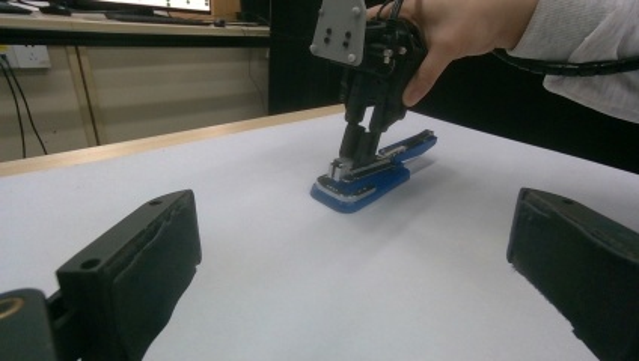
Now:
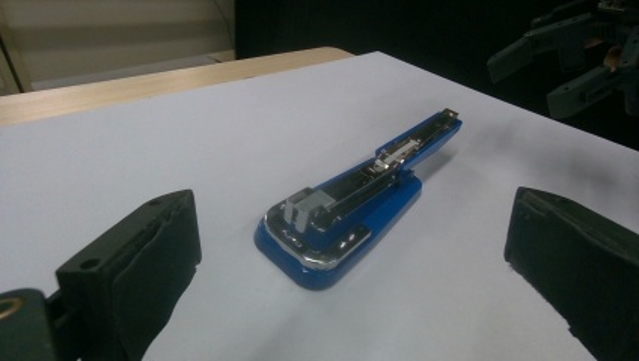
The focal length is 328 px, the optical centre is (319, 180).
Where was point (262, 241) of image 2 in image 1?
[315, 192]
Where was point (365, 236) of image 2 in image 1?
[372, 189]
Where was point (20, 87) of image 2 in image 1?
hidden
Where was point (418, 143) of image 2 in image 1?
[405, 147]
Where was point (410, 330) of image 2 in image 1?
[398, 229]
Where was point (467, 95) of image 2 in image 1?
[451, 128]
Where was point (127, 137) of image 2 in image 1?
[229, 151]
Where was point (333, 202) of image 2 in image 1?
[353, 168]
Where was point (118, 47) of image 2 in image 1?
[175, 117]
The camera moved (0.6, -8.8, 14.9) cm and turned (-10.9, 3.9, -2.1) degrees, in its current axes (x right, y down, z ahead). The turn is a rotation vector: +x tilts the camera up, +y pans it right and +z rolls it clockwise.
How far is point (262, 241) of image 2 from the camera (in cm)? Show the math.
Same point in image 1: (315, 192)
Lens distortion: small
Without the rotation = (315, 192) rotated by (10.9, -3.9, 2.1) degrees = (293, 129)
Disparity in y = 129 − 241 = -112 px
Pixels from centre = 129 − 180 = -51 px
Depth = (focal length × move down − pixels from centre × move ahead) / disparity = (328 × (-8.8) − (-51) × 14.9) / (-112) = (-2886.4 − (-759.9)) / (-112) = -2126.5 / (-112) = 19.0 cm
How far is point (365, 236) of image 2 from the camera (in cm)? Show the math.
Same point in image 1: (372, 189)
Lens distortion: small
Without the rotation = (372, 189) rotated by (10.9, -3.9, 2.1) degrees = (351, 128)
Disparity in y = 128 − 236 = -108 px
Pixels from centre = 128 − 180 = -52 px
Depth = (focal length × move down − pixels from centre × move ahead) / disparity = (328 × (-8.8) − (-52) × 14.9) / (-108) = (-2886.4 − (-774.8)) / (-108) = -2111.6 / (-108) = 19.6 cm
